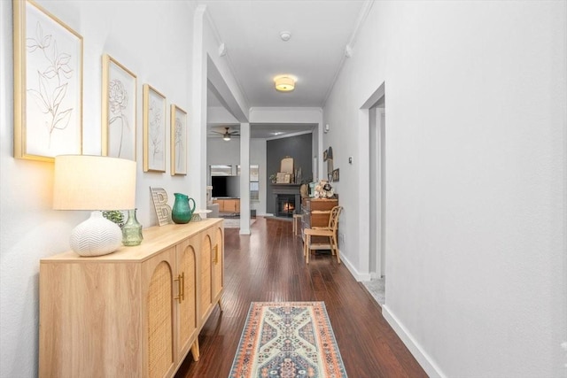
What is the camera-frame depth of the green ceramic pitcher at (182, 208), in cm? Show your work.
Edge pixels: (183, 193), (183, 224)
Actual span across the line of sight: about 23.3 cm
Span in pixels = 224 - 193 = 31 px
Focal length: about 300 px
Depth = focal length * actual span / span in pixels = 300 * 23.3 / 31 = 225.5 cm
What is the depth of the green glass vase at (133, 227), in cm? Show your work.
Edge pixels: (131, 209), (133, 246)
Actual span across the line of sight: about 17.9 cm
Span in pixels = sqrt((133 - 131)^2 + (246 - 209)^2) = 37 px
Depth = focal length * actual span / span in pixels = 300 * 17.9 / 37 = 145.1 cm
